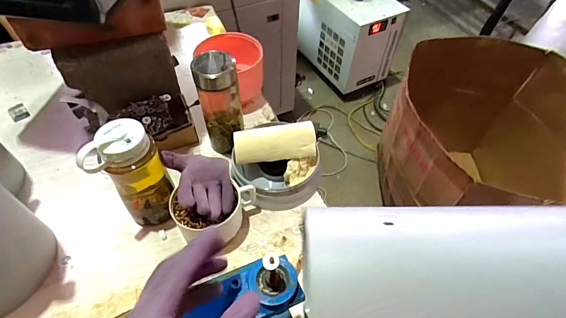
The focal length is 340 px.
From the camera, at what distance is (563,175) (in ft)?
3.861

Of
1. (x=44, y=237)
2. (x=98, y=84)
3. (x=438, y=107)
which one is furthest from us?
(x=438, y=107)

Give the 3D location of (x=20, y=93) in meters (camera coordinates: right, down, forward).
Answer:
(-0.606, -0.151, 0.787)

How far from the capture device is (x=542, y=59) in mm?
1127

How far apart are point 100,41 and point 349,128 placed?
1282mm

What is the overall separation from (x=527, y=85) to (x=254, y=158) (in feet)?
3.743

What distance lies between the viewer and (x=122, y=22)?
0.571 meters

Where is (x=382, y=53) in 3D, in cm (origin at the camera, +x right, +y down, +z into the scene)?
(48.4, -51.5, 166.3)

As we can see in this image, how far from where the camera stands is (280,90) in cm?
151.7

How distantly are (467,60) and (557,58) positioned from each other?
0.258 m

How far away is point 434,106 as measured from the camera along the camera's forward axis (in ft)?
4.940

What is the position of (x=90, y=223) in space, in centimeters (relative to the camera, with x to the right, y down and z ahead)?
(-33.9, 11.3, 60.0)

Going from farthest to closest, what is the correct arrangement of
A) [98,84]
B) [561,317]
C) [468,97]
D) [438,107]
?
[438,107]
[468,97]
[98,84]
[561,317]

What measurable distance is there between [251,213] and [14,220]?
34.3 cm

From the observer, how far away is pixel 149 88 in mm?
666

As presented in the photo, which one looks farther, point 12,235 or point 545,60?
point 545,60

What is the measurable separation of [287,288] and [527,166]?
1.365 m

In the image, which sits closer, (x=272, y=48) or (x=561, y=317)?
(x=561, y=317)

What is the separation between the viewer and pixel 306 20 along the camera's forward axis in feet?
5.658

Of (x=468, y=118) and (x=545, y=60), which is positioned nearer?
(x=545, y=60)

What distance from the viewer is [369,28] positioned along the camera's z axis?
1.518m

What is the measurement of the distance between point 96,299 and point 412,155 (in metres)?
0.827

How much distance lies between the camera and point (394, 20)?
1.534 metres
